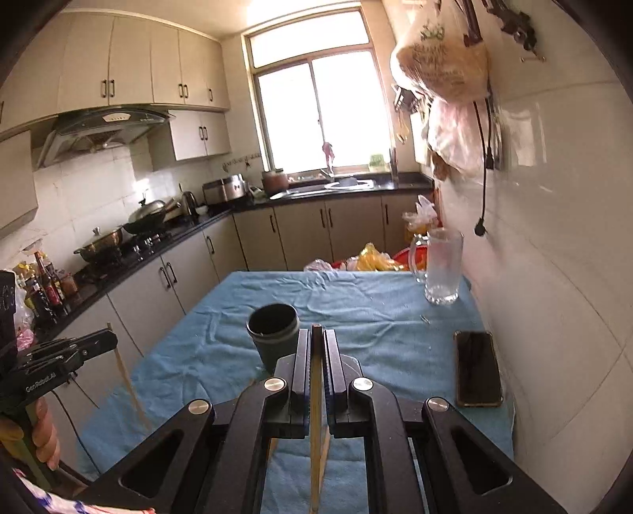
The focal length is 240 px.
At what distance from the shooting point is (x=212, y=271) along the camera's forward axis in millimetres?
1555

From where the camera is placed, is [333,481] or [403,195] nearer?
[333,481]

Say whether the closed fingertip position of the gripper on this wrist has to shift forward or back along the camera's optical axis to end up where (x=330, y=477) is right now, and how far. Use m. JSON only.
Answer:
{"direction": "forward", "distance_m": 0.086}

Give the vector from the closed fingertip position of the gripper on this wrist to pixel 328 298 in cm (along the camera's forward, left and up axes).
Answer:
(44.4, -3.8, -2.2)

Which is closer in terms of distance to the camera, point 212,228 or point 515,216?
point 515,216

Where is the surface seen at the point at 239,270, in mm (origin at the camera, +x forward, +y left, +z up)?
(1873, 572, 25)

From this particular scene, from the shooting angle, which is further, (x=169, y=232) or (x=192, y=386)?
(x=169, y=232)

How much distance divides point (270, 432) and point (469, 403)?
0.331 m

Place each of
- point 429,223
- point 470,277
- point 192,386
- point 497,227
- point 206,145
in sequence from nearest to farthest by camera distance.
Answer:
1. point 192,386
2. point 497,227
3. point 470,277
4. point 429,223
5. point 206,145

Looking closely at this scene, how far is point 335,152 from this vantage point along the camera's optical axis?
1.938 m

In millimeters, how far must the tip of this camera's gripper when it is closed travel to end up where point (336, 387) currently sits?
52

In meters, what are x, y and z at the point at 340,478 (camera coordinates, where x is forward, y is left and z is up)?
(0.213, -0.034, -0.246)

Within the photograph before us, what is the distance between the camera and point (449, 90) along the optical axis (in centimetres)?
37.5

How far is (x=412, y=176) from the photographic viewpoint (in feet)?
5.545

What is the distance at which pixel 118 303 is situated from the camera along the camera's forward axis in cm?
85.6

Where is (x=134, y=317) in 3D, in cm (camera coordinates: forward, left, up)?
(94.2, 86.7, -21.6)

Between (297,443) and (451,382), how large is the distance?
0.245 meters

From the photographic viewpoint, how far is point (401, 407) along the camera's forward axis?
69mm

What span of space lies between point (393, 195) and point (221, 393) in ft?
4.560

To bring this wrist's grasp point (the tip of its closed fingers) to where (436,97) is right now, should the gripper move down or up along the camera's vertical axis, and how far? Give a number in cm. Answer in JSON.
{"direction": "up", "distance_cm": 48.9}

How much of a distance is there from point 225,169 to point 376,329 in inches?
89.36

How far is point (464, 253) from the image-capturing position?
0.818 m

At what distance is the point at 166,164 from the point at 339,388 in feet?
6.458

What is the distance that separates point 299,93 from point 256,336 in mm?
2213

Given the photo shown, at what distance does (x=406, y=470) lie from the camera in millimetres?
41

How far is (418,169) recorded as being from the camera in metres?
1.658

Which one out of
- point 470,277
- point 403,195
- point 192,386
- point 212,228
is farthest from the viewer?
point 212,228
